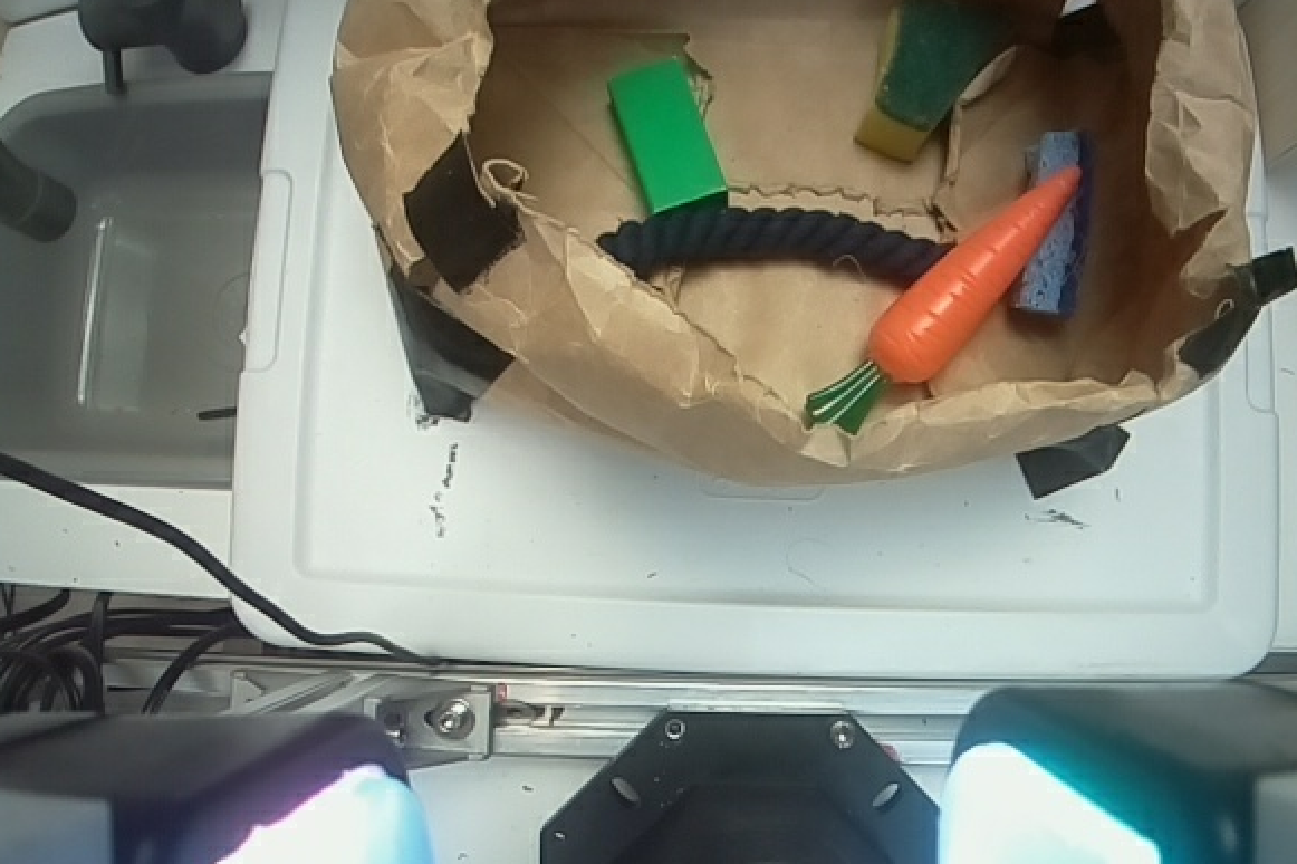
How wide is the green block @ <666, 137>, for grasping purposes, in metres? 0.031 metres
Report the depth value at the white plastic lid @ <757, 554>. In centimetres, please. 28.2 centimetres
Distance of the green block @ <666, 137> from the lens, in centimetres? 27.2 centimetres
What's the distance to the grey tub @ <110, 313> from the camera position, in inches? 14.6 inches
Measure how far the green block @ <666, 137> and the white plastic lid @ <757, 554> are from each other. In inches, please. 6.3 inches
